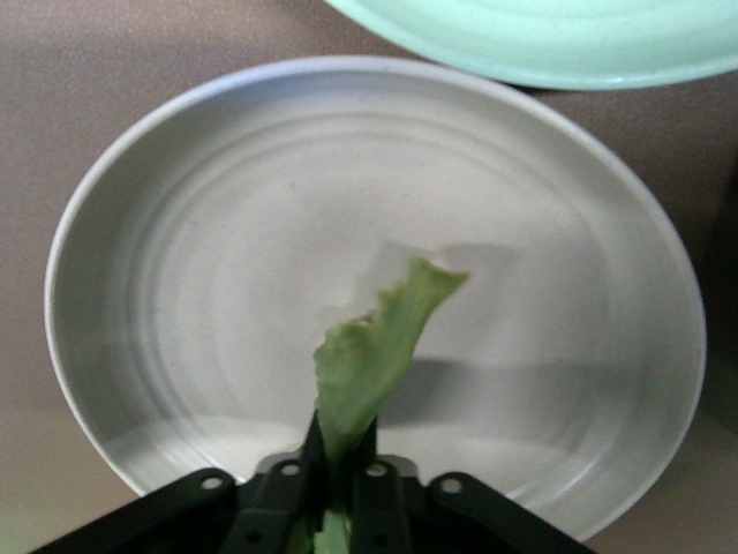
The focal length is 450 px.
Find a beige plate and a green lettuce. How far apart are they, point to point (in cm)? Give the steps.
Beige plate: at (174, 290), depth ≈ 14.6 cm
Green lettuce: at (375, 347), depth ≈ 14.1 cm
Difference in the image plane ≈ 6.8 cm
Depth difference = 14.6 - 14.1 = 0.5 cm
Distance = √(difference in the image plane² + depth difference²) = √(6.8² + 0.5²) = 6.8 cm
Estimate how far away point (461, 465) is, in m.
0.171
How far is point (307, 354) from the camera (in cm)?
15.6
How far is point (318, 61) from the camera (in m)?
0.094
